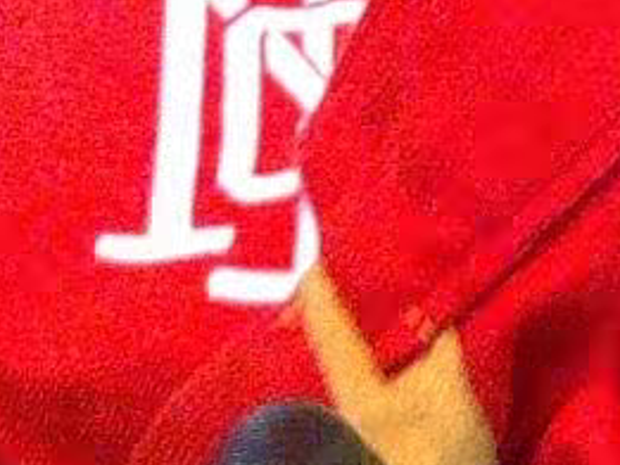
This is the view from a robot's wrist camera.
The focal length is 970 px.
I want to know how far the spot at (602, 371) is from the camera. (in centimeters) about 11.5 centimeters
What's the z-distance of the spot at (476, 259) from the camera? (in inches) about 4.2 inches
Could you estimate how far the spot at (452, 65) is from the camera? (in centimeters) about 10.9 centimeters
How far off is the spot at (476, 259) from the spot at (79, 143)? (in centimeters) about 7.7 centimeters
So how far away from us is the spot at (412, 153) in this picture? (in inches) about 4.3 inches
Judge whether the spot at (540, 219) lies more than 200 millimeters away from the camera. no
